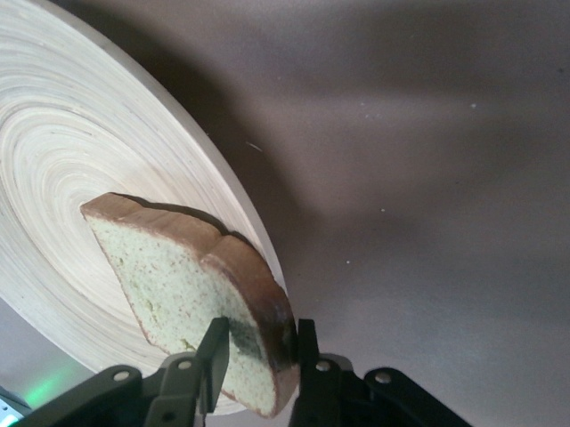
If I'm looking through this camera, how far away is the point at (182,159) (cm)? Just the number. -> 15.4
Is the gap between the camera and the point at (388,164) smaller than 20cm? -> Yes
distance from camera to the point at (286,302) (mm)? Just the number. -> 151
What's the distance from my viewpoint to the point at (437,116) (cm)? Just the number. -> 13.7
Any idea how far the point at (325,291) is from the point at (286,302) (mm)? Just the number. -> 63
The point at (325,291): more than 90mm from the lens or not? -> Yes
